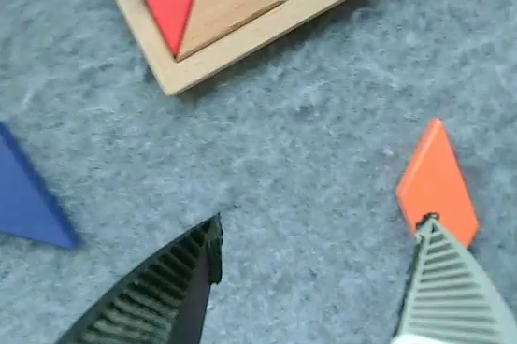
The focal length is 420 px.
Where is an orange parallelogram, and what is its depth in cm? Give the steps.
Location: (436, 185)
Edge pixels: (398, 201), (463, 178)
Apparent size = √((463 − 398)² + (201 − 178)²) = 69 px
Actual size ≈ 2.7 cm
Distance from the camera = focal length × actual size ÷ apparent size = 420 × 2.7 ÷ 69 = 16.4 cm
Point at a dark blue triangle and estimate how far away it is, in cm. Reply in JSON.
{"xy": [15, 195], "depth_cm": 18.2}
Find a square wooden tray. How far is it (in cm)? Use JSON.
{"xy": [319, 3], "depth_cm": 16.3}
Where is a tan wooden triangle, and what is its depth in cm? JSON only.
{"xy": [221, 12], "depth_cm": 16.5}
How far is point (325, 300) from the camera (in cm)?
18.8
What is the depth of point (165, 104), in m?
0.181
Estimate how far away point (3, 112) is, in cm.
18.6
